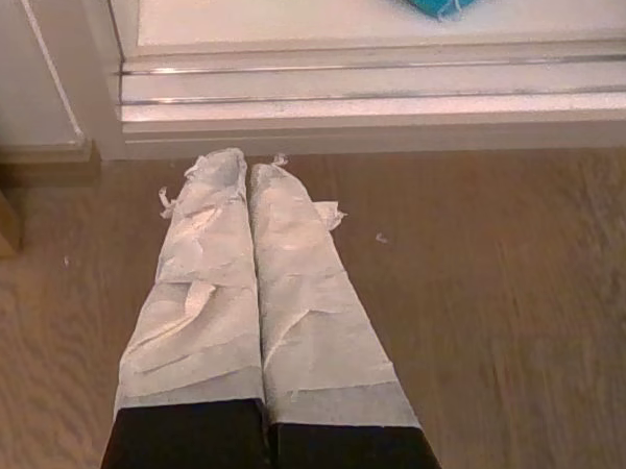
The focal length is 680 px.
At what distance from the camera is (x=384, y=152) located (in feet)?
2.829

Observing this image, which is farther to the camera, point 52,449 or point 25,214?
point 25,214

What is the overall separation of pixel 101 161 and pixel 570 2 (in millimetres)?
599

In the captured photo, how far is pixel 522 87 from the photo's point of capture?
0.830 meters

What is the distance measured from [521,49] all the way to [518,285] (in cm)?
27.8

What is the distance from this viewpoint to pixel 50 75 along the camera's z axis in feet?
2.076

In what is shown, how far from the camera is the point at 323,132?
32.20 inches

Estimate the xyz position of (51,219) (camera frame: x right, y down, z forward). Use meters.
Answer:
(-0.317, -0.017, 0.780)

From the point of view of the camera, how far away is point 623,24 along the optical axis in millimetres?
869

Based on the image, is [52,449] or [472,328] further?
[472,328]

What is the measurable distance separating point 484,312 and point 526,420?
0.384ft

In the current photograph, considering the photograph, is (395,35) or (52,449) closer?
(52,449)

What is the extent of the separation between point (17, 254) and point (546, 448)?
60.6 cm

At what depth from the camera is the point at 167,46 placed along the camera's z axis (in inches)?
31.36

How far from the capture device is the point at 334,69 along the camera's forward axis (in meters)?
0.815

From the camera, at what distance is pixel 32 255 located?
757mm

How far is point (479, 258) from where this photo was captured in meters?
0.819

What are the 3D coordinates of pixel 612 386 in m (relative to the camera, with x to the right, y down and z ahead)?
(0.302, 0.156, 0.777)

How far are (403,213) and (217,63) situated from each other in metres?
0.284

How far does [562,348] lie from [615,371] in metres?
0.054

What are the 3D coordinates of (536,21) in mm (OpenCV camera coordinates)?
(260, -255, 859)
